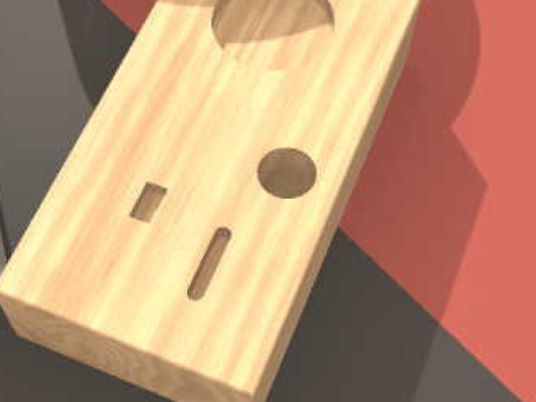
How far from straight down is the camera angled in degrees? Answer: 29
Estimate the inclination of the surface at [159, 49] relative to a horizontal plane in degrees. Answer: 0
